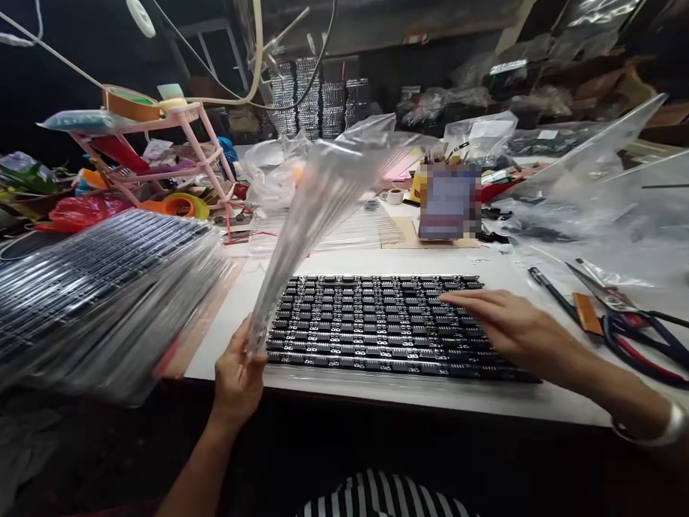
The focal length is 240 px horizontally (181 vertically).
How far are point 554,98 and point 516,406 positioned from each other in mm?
3157

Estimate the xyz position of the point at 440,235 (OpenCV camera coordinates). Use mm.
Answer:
(179, -59, 503)

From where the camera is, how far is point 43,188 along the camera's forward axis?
55.7 centimetres

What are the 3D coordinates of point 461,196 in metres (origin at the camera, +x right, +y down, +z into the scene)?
(0.218, -0.160, 0.508)

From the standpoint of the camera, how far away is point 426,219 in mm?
493

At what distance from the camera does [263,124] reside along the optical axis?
3010 millimetres

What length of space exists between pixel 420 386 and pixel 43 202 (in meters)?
1.065

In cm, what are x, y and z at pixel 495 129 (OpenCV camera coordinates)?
(39.4, -46.5, 72.2)

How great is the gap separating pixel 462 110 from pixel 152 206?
8.043 ft

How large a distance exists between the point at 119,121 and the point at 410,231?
681 millimetres

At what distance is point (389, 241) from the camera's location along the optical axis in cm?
53.4

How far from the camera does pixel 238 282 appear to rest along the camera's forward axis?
0.412 m

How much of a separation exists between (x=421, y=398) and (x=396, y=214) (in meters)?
0.490

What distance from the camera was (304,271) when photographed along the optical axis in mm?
441

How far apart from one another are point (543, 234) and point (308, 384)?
0.556 m

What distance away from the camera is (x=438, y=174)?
49.3 centimetres

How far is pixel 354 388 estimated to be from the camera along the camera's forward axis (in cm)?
29.2

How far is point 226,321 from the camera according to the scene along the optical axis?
35.9cm
